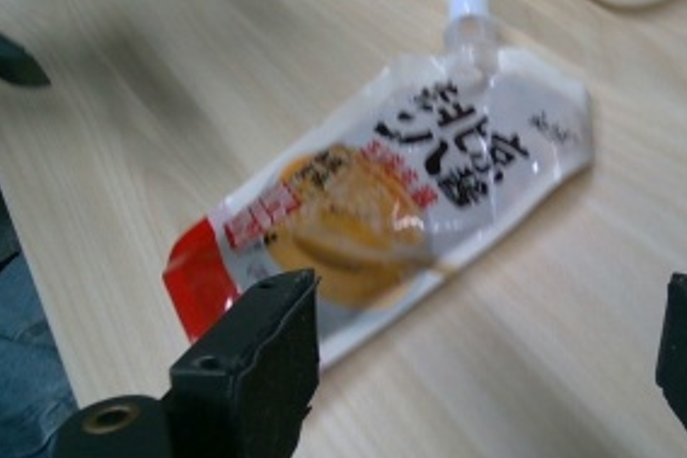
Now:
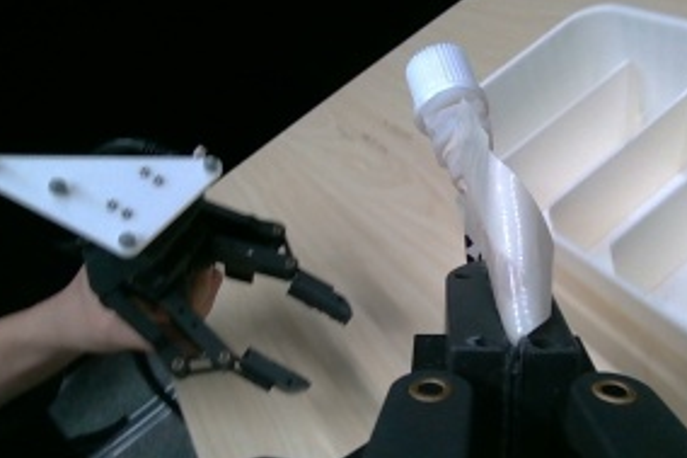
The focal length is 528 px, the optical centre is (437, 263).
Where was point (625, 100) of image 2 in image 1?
out of view
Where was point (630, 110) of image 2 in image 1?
out of view
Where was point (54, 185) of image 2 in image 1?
out of view
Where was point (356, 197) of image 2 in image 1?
out of view
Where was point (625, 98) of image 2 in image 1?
out of view
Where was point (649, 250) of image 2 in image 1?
out of view
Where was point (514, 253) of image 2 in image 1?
out of view
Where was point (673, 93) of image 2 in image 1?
out of view
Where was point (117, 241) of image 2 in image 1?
out of view
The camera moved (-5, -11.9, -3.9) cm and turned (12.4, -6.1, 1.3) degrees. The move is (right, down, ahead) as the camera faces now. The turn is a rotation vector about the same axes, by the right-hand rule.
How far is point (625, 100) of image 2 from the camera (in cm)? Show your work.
Match in image 1: out of view, so can't triangulate
Depth by eye: about 36.3 cm
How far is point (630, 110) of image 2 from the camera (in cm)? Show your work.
Match in image 1: out of view, so can't triangulate
Depth by eye: about 37.1 cm
